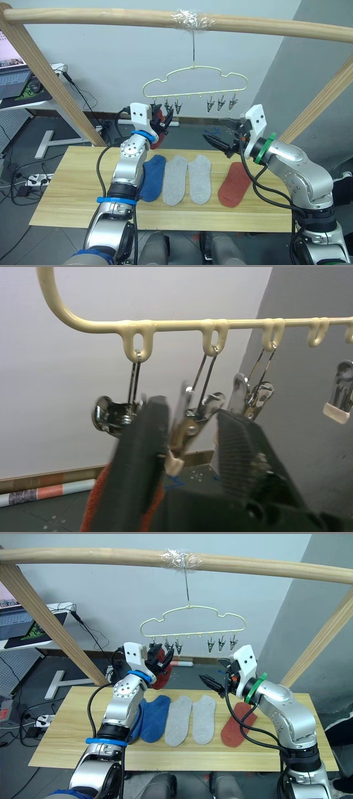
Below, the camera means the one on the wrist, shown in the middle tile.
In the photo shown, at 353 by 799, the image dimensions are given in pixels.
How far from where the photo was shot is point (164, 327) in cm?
10.4

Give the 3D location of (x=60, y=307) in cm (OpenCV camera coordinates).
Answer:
(-4.6, -3.7, 8.5)

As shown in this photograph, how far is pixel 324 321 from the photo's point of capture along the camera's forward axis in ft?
0.535

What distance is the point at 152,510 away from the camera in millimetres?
66

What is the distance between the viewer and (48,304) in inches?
3.31

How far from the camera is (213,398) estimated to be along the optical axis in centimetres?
13.2

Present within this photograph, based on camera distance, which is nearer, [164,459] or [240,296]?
[164,459]

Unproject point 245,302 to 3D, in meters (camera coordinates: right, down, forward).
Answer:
(0.285, -0.400, 0.888)

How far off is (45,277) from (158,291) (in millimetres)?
726

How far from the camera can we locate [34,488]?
0.858 meters

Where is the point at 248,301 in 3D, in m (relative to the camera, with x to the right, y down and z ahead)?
(0.297, -0.407, 0.889)

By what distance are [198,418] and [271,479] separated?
70 millimetres

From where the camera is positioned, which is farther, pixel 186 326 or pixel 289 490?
pixel 186 326

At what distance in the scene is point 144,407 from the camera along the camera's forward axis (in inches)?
3.65

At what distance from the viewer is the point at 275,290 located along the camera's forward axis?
0.823 m

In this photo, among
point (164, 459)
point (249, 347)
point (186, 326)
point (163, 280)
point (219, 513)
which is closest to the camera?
point (219, 513)

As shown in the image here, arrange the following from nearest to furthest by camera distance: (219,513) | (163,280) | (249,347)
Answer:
(219,513) < (163,280) < (249,347)

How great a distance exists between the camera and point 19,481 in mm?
821

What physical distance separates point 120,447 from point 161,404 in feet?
0.113

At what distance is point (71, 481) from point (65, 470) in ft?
0.234

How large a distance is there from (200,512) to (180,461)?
0.088 m

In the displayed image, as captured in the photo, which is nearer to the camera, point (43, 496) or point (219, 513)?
point (219, 513)
